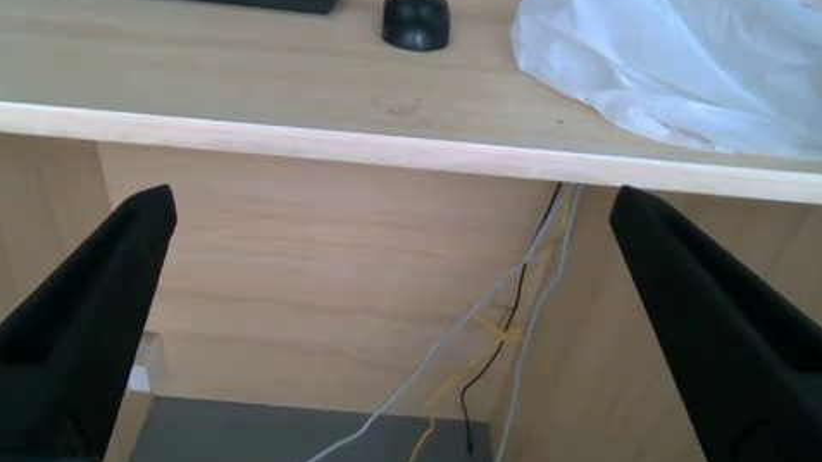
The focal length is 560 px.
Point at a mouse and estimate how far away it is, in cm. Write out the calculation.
Pixel: (416, 7)
Edges: (383, 18), (448, 18)
Apparent size = 448 - 383 = 65 px
Real size ≈ 4.7 cm
Distance = focal length · real size / apparent size = 560 · 4.7 / 65 = 40.5 cm
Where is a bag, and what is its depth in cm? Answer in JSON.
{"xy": [698, 23], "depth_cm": 28.6}
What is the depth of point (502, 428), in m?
1.04
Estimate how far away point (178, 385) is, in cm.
113.9
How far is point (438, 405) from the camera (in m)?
1.11
